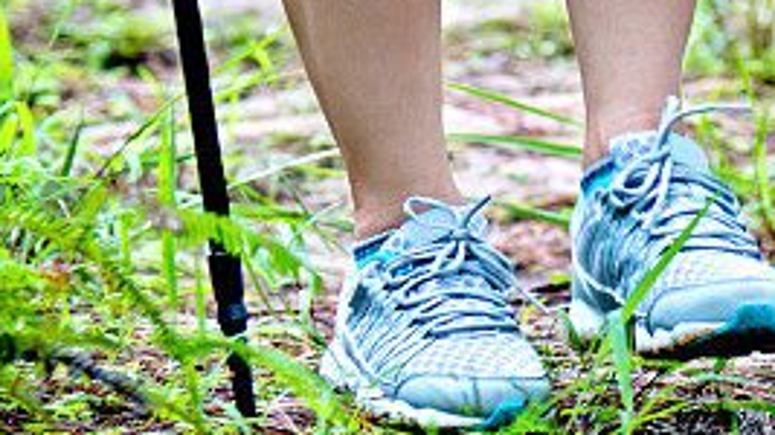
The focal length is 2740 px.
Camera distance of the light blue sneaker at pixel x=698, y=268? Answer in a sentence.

The light blue sneaker at pixel x=698, y=268 is at a depth of 179 centimeters.

